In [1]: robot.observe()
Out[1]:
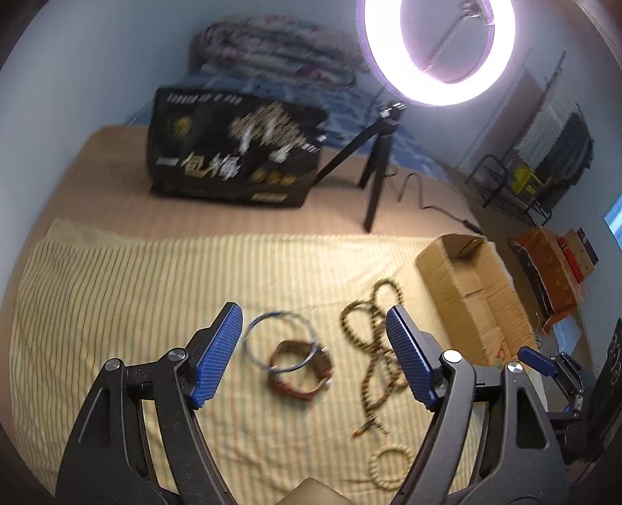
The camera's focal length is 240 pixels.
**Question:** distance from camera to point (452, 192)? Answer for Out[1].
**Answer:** 61.8 centimeters

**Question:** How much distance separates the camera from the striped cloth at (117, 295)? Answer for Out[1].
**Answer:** 18.5 centimeters

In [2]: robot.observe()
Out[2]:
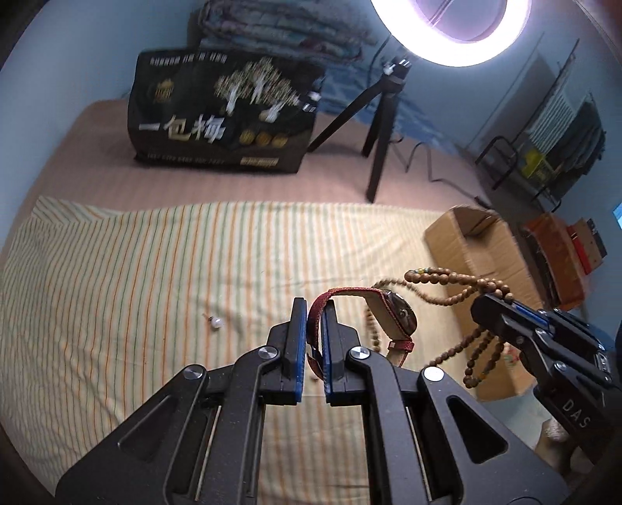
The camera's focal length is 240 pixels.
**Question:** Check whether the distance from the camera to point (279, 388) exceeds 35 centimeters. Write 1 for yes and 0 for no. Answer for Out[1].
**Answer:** 0

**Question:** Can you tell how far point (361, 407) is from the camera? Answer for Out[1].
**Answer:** 20.0 centimeters

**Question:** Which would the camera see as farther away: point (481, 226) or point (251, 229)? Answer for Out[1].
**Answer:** Point (481, 226)

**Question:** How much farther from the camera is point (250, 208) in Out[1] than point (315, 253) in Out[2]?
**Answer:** 7.7 centimeters

